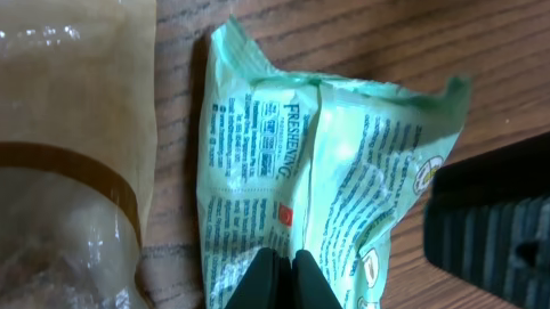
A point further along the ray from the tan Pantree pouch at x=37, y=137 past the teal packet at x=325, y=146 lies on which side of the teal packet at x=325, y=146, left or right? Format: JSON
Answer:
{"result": "right"}
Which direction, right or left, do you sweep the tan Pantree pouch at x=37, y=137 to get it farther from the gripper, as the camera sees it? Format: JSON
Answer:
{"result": "left"}
